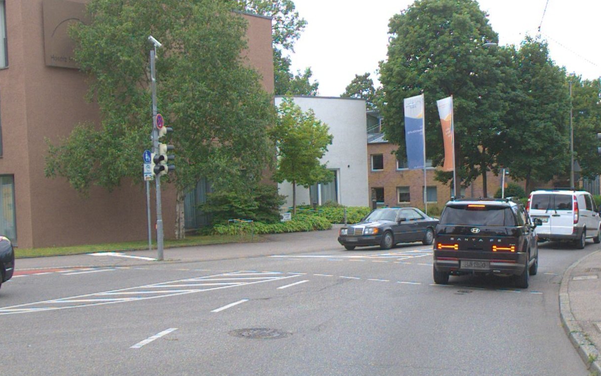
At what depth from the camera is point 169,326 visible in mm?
10679

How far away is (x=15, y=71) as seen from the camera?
3079 centimetres

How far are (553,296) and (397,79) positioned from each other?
34772 millimetres

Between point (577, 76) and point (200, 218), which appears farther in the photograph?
point (577, 76)

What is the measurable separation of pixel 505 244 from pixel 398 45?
35.8 metres

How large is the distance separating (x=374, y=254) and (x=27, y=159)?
46.3 ft

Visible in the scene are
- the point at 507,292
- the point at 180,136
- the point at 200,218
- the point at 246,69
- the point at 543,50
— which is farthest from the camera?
the point at 543,50

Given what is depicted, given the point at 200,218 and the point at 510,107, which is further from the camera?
the point at 510,107

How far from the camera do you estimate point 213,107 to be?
29.3m

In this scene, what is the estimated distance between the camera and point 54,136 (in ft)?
102

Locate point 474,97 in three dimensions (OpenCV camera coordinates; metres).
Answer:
(10.93, -5.42, 50.21)

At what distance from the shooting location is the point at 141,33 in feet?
101

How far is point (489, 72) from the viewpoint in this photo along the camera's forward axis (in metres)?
50.1

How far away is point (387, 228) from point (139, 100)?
10397 millimetres

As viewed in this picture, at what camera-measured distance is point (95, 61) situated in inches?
1175

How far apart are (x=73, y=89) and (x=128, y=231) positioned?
5.89 meters

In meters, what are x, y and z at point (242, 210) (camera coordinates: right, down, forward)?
(-2.55, 0.94, 35.78)

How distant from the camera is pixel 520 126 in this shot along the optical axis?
51.6 m

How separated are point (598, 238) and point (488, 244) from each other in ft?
53.2

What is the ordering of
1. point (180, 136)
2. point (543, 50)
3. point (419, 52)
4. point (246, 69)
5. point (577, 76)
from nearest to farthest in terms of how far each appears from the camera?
point (180, 136) → point (246, 69) → point (419, 52) → point (543, 50) → point (577, 76)

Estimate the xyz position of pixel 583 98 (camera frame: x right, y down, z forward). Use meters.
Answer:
(22.34, -6.72, 62.60)

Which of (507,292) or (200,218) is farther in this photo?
(200,218)

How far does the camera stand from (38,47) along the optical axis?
3078 centimetres
